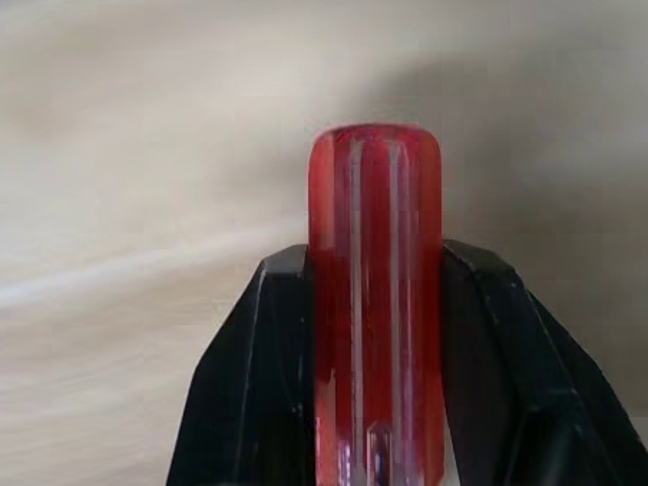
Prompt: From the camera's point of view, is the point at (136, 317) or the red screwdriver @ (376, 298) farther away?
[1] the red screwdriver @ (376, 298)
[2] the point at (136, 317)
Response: [2] the point at (136, 317)

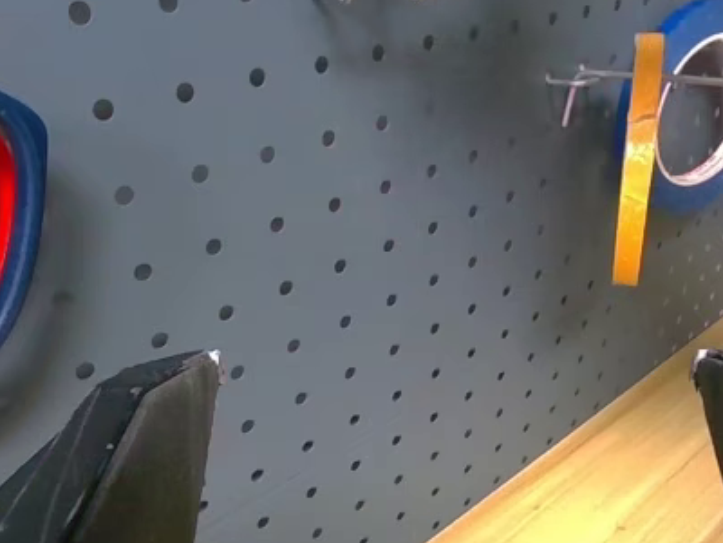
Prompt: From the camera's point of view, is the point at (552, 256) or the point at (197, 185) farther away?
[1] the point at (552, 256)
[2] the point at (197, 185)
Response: [1] the point at (552, 256)

